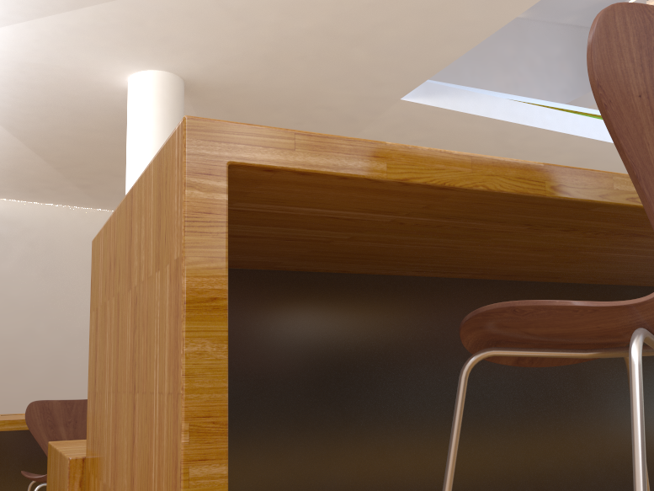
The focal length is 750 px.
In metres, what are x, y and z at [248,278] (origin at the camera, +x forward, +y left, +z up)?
(1.57, 0.16, -0.07)

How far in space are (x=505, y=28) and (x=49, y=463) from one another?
12792 mm

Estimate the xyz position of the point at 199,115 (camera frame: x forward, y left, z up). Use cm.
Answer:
(665, 112, 114)

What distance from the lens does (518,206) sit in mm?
1051

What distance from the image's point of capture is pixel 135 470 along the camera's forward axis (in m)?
0.96

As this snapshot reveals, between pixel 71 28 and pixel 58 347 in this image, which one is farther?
pixel 58 347

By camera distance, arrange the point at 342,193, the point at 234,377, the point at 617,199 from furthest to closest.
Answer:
the point at 234,377
the point at 617,199
the point at 342,193

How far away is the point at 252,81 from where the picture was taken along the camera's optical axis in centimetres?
602

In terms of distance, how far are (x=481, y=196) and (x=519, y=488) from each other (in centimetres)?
104

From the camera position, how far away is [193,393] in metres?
0.76

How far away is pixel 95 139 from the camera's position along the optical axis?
7181mm

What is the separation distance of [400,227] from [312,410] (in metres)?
0.57

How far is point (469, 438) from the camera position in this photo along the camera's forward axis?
173 cm

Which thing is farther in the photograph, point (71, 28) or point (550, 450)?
point (71, 28)

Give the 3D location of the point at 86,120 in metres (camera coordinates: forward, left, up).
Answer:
(6.71, 2.12, 1.10)

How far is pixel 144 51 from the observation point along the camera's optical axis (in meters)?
5.48

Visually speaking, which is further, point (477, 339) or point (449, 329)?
point (449, 329)

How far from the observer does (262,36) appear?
5.35 metres

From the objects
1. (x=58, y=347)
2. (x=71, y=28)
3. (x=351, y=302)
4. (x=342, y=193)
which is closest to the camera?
(x=342, y=193)

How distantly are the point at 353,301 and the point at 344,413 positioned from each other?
0.81 ft

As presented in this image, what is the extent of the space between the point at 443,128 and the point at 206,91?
231 cm

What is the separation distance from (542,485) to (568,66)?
1310 centimetres

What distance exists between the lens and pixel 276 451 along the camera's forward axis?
1.53 m
